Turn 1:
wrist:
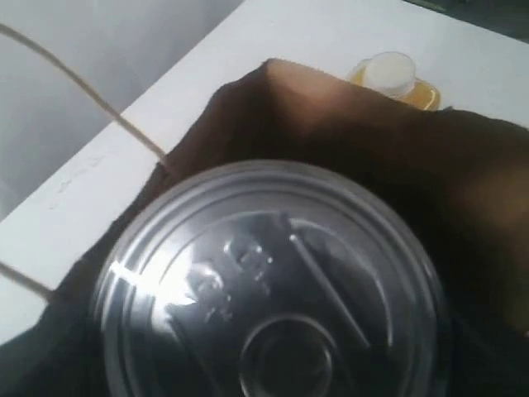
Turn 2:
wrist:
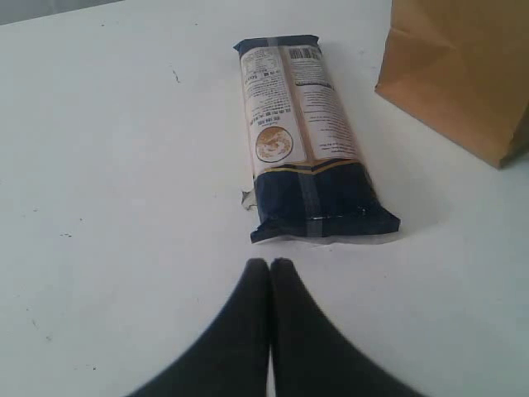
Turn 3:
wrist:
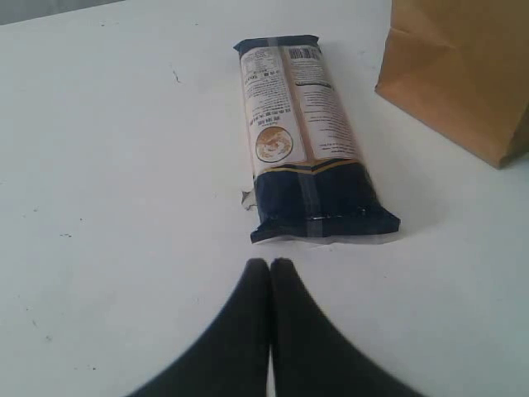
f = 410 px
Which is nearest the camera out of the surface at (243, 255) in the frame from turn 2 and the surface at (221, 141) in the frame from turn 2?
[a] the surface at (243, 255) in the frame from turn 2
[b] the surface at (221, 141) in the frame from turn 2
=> [a]
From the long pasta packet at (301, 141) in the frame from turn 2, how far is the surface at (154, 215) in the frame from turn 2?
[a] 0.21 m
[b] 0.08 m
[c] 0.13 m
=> [c]
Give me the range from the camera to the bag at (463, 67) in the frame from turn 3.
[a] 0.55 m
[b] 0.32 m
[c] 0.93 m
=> [b]
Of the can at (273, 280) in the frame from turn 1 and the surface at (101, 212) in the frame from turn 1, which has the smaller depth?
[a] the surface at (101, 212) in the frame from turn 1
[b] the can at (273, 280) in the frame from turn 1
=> [b]
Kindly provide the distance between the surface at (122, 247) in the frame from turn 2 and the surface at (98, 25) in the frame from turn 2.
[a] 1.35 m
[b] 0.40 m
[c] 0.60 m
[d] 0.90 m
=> [b]
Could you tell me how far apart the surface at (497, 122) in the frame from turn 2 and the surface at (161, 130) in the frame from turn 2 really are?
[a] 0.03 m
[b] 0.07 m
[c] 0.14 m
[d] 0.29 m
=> [d]
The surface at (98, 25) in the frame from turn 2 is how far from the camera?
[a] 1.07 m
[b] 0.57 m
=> [b]
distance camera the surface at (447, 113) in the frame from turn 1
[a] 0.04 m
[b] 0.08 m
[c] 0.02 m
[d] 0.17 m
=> [d]
